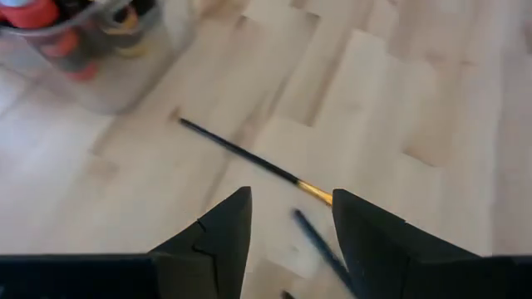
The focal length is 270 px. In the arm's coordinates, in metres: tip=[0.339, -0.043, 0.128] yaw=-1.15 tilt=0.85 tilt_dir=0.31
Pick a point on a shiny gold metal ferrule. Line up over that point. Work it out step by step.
Shiny gold metal ferrule: pixel (315, 191)
Where the gripper would land: (261, 247)
Gap right in the picture: about 0.045 m
Gap up in the picture: about 0.048 m
Picture right, in the arm's axes = (cos(yaw), sin(yaw)) = (cos(-1.15), sin(-1.15)) = (0.408, -0.913)
Picture up, in the arm's axes = (-sin(yaw), cos(yaw)) = (0.913, 0.408)
Move = gap right * picture right + gap up * picture up = 0.045 * (0.408, -0.913) + 0.048 * (0.913, 0.408) = (0.062, -0.022) m
Target = tip + move = (0.339, -0.043) + (0.062, -0.022) = (0.401, -0.065) m
Distance to move = sqrt(0.062^2 + (-0.022)^2) = 0.066 m
Lined up to begin with (within 0.02 m)? 0.066 >= 0.02, so no
